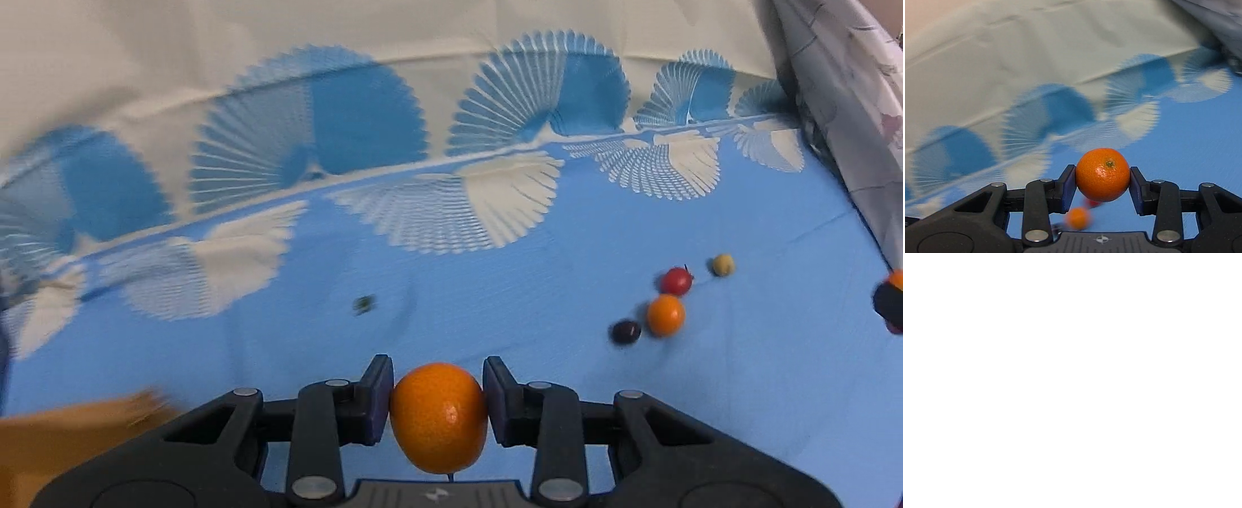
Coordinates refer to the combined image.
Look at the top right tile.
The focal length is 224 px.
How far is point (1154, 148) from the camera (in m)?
0.47
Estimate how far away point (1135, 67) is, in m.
0.63
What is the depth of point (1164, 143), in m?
0.47
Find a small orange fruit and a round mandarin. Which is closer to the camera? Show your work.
Small orange fruit: at (1078, 218), depth ~ 32.4 cm
Round mandarin: at (1102, 175), depth ~ 11.8 cm
Comparison: 11.8 < 32.4
Answer: round mandarin
